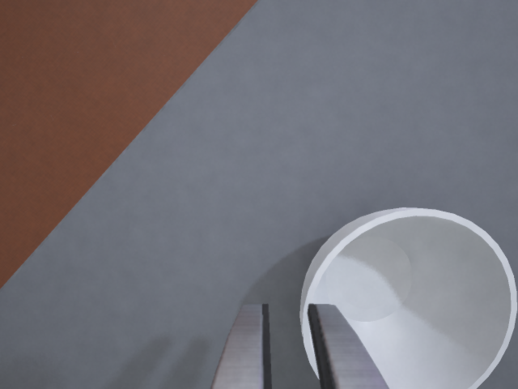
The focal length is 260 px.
> Whether the bowl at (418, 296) is to the gripper's right. Reply YES or NO.
YES
> Whether the spot at (291, 331) is to the gripper's right. Reply YES or NO.
YES
> Whether the spot at (497, 305) is to the gripper's right. Reply YES or NO.
YES
